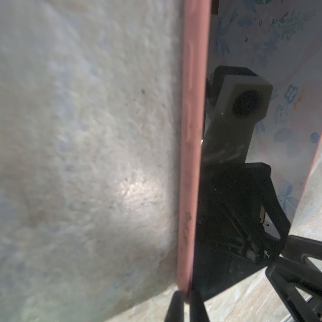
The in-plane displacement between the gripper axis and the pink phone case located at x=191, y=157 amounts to 0.3 centimeters to the right and 6.4 centimeters up.
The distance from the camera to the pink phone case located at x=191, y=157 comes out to 7.1 centimeters.
